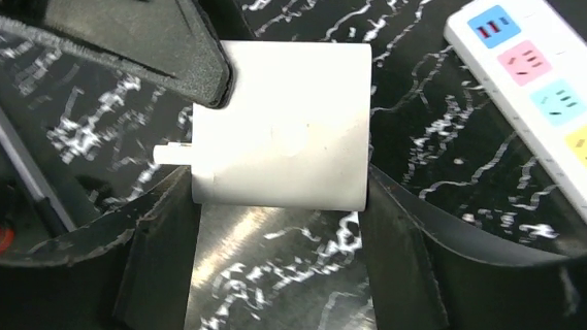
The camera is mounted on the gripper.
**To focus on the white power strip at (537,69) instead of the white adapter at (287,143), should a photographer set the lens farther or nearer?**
Farther.

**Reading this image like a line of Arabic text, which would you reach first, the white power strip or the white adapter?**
The white power strip.

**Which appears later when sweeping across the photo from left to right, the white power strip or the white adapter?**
The white power strip.

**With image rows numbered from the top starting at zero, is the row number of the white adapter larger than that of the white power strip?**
Yes.

